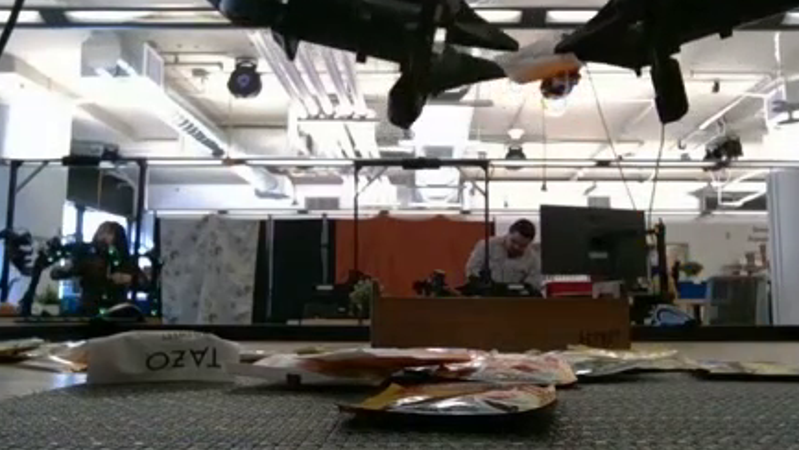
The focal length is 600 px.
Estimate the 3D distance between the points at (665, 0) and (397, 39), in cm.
22.9
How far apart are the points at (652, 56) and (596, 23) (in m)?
0.058
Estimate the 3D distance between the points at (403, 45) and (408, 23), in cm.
2.0
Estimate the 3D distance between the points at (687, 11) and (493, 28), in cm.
16.5
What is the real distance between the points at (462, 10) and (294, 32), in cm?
15.5
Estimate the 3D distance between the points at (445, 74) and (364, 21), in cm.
9.1
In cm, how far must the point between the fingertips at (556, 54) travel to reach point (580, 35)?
3.1
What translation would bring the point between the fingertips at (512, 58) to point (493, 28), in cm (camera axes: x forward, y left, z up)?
-1.9, 2.0, 2.1
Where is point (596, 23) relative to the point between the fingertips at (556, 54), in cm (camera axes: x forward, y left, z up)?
-2.5, -3.1, 2.0
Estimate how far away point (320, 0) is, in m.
0.538
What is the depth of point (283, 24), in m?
0.541
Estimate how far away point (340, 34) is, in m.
0.549
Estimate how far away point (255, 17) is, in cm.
55.2
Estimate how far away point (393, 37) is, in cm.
54.6
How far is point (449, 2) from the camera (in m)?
0.527
